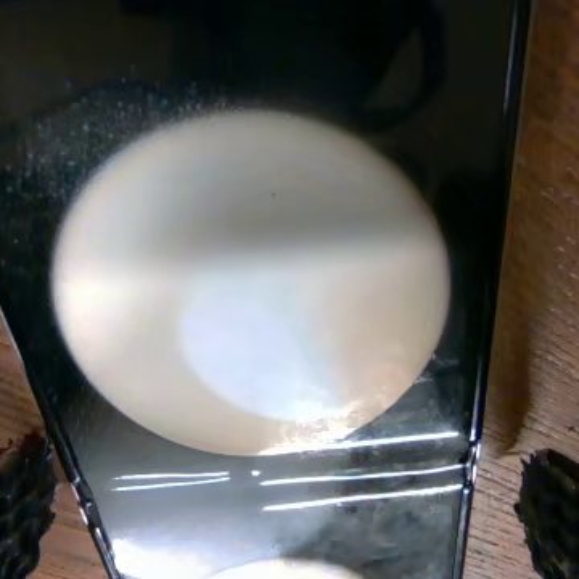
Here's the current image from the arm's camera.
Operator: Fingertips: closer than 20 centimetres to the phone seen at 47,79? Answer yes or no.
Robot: Yes.
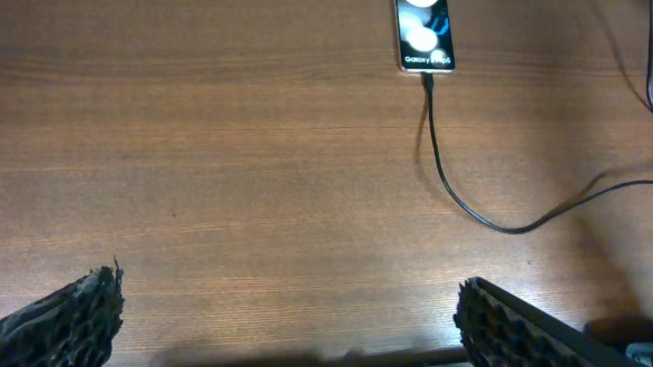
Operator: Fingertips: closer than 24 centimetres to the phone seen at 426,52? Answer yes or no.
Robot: No.
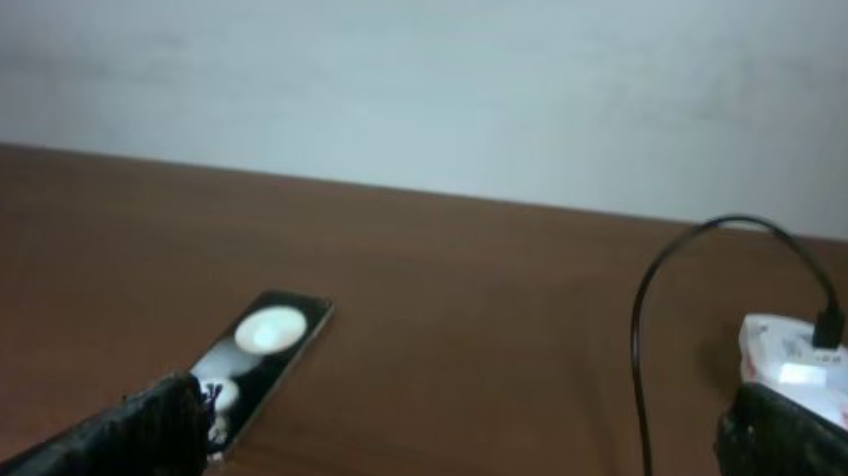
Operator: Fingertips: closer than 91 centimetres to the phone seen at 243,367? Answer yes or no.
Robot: Yes.
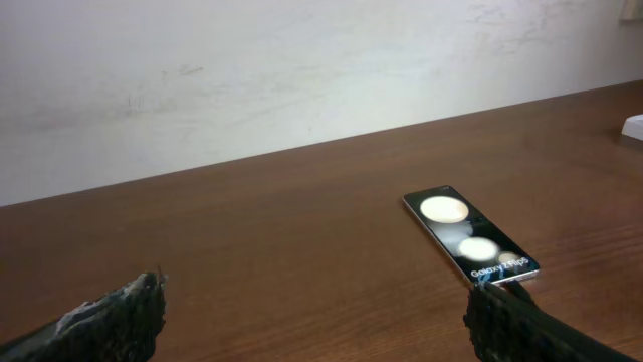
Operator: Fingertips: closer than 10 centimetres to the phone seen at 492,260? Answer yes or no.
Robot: No.
